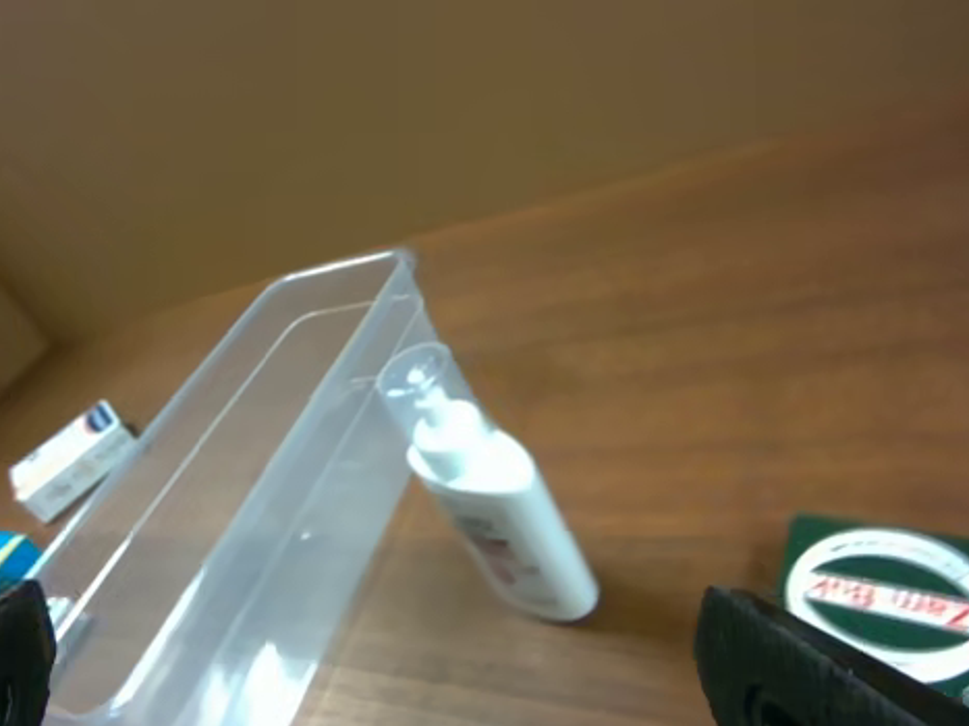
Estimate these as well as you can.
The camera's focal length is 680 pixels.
> Someone sharing the camera's viewpoint is told to glance toward the container located at <206, 577>. With 12 o'clock straight ahead, should they glance nearer 9 o'clock or 3 o'clock?
9 o'clock
> Would pulling the container located at <206, 577> to the right bring it closer to the centre of the photo?
yes
